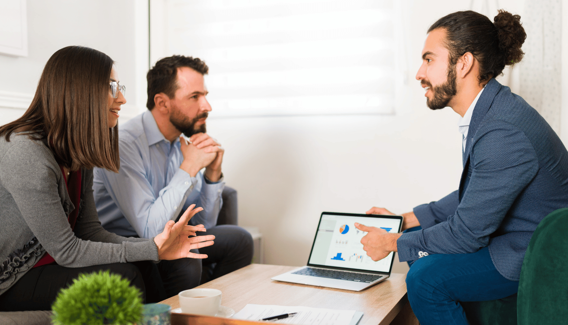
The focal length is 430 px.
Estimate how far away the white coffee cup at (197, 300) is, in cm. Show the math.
Opposite edges: (178, 300), (221, 302)
True size across the view ≈ 9.6 cm
Size in the image = √((221 - 178)² + (302 - 300)²) = 43 px
Distance = focal length · true size / size in the image = 430 · 9.6 / 43 = 96.0 cm
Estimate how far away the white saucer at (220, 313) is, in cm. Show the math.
Opposite edges: (172, 309), (232, 315)
True size across the view ≈ 14.6 cm
Size in the image = √((232 - 172)² + (315 - 309)²) = 60 px
Distance = focal length · true size / size in the image = 430 · 14.6 / 60 = 104.6 cm
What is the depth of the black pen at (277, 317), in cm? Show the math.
Opposite edges: (263, 320), (297, 312)
True size across the view ≈ 8.1 cm
Size in the image = √((297 - 263)² + (320 - 312)²) = 35 px
Distance = focal length · true size / size in the image = 430 · 8.1 / 35 = 99.5 cm
